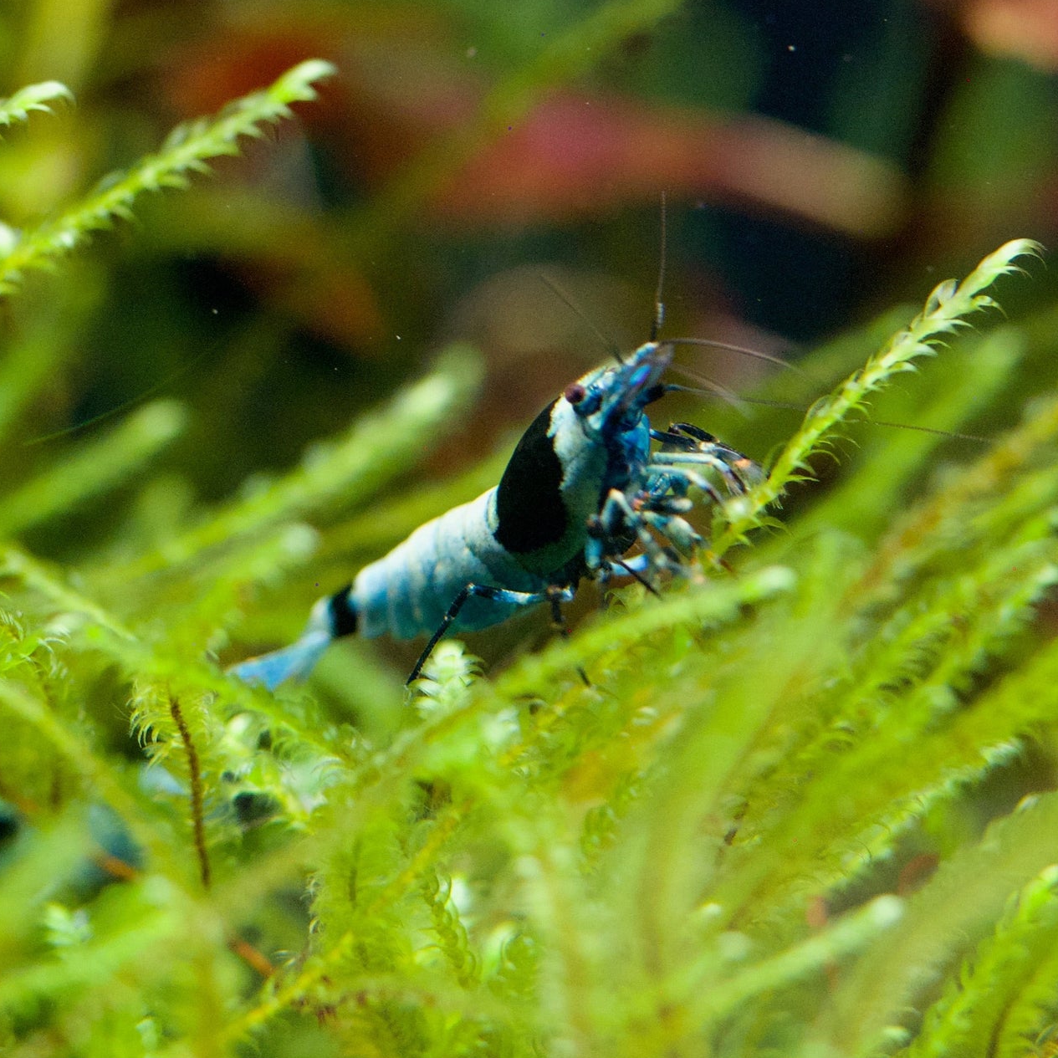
The blue and black shrimp seen at [541, 522] is approximately 0.5cm in width.
